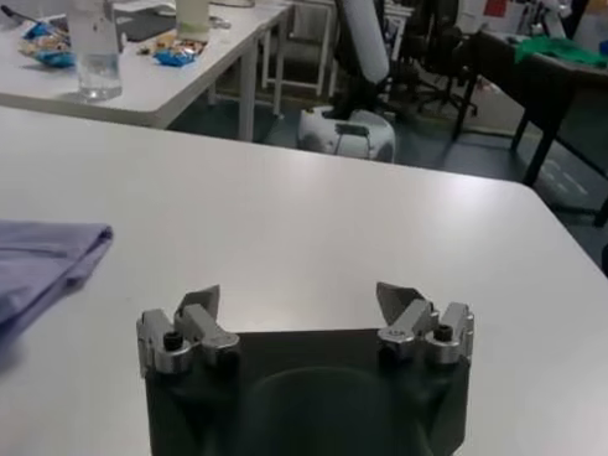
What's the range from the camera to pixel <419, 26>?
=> Estimated at 3.48 m.
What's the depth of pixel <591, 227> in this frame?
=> Close to 2.12 m.
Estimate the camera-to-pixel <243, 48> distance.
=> It's about 1.37 m away.
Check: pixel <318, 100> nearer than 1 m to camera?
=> No.
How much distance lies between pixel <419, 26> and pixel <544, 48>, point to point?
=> Estimated: 1.56 m.
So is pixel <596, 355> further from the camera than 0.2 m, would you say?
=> Yes.
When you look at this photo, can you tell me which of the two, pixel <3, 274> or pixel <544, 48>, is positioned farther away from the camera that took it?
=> I think pixel <544, 48>.
